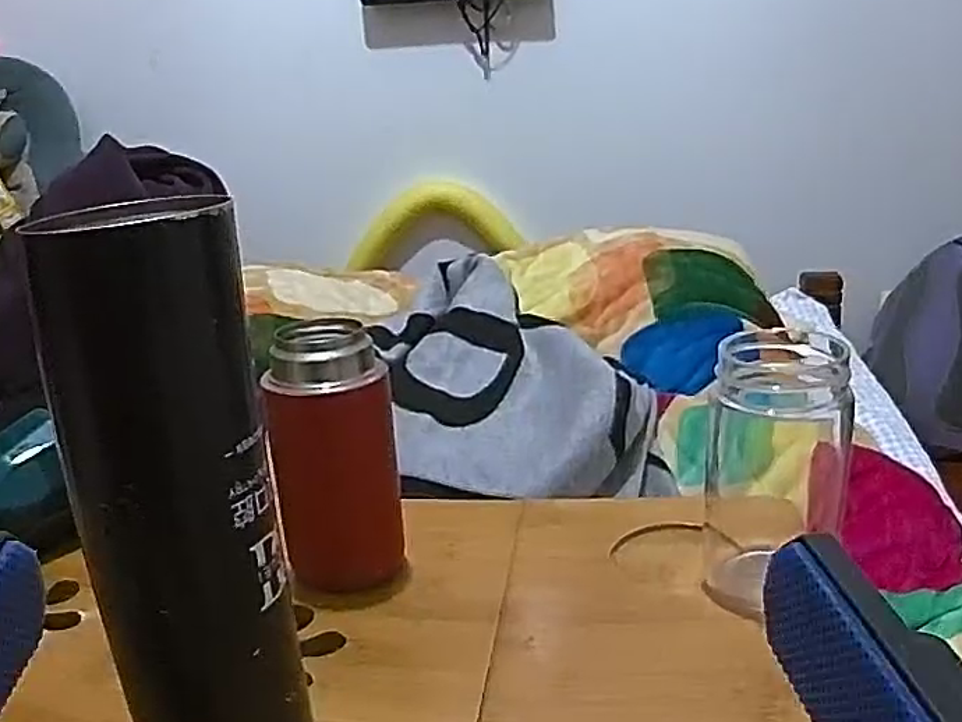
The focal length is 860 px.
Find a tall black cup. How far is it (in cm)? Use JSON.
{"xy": [133, 292], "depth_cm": 21.0}
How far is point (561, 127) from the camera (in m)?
1.823
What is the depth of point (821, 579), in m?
0.096
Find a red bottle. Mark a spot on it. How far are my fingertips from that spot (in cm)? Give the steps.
Where the fingertips would meet: at (402, 540), depth: about 12.9 cm
Red bottle: at (326, 392), depth: about 37.7 cm
Forward = object depth - fingertip depth = 37.7 - 12.9 = 24.8 cm
Right of the fingertips: about -3.1 cm
Down from the fingertips: about 0.3 cm
Straight-line distance = sqrt(forward^2 + right^2 + down^2) = sqrt(24.8^2 + (-3.1)^2 + 0.3^2) = 25.0 cm
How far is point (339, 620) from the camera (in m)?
0.378
